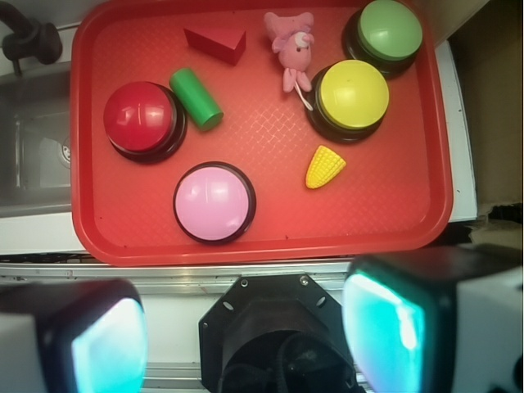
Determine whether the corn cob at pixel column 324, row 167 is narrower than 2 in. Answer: Yes
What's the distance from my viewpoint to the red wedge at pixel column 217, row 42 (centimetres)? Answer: 27.2 cm
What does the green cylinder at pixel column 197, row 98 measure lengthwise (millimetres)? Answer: 66 mm
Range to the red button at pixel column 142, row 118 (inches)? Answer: 10.2 in
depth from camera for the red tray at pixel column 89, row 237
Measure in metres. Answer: 0.277 m
